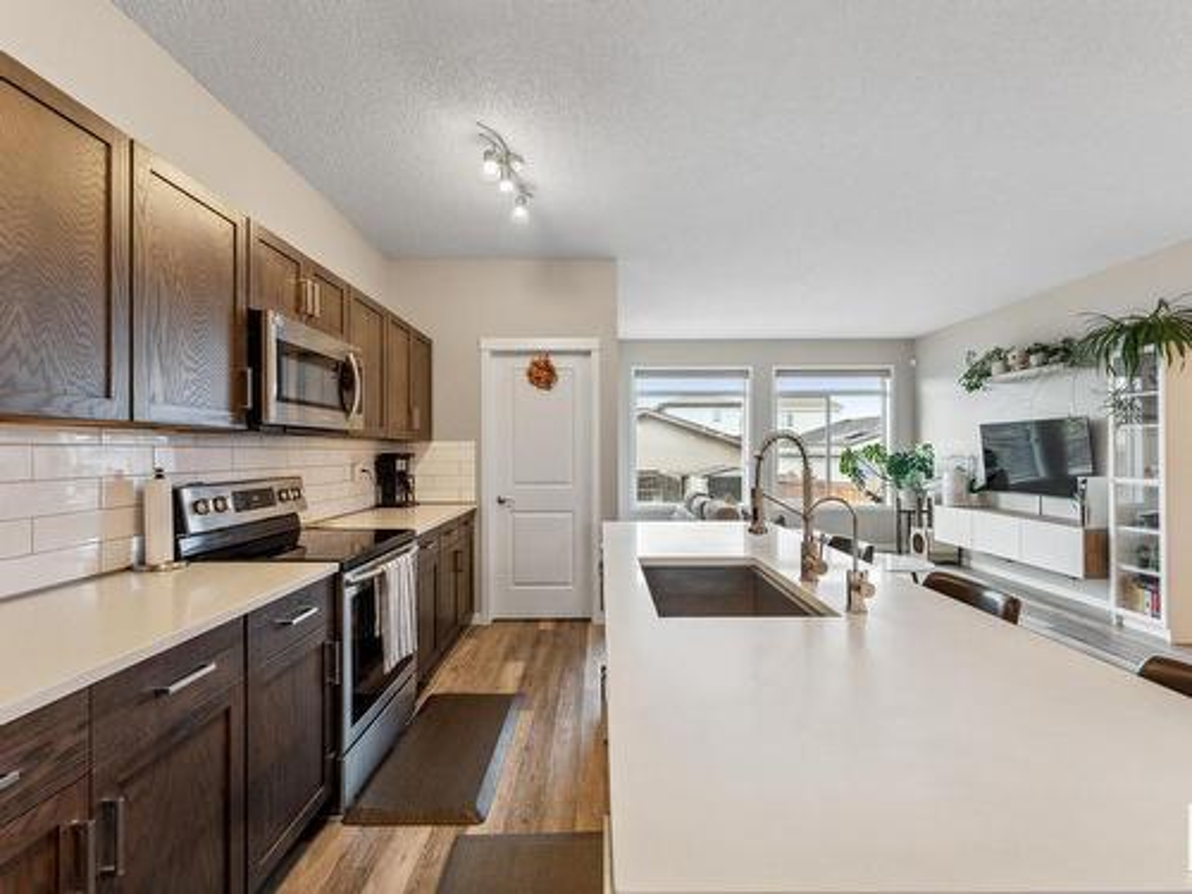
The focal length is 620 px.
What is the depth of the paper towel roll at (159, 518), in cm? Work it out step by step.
Opposite edges: (159, 468), (159, 569)
Physical size: about 31.9 cm
Size in the image = 569 - 468 = 101 px
Distance = focal length * physical size / size in the image = 620 * 31.9 / 101 = 195.8 cm
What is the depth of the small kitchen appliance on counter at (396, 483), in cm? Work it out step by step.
Opposite edges: (394, 451), (394, 507)
Physical size: about 37.2 cm
Size in the image = 507 - 451 = 56 px
Distance = focal length * physical size / size in the image = 620 * 37.2 / 56 = 411.9 cm
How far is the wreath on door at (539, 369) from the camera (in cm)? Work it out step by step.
Opposite edges: (542, 353), (542, 390)
Physical size: about 26.6 cm
Size in the image = 390 - 353 = 37 px
Distance = focal length * physical size / size in the image = 620 * 26.6 / 37 = 445.7 cm
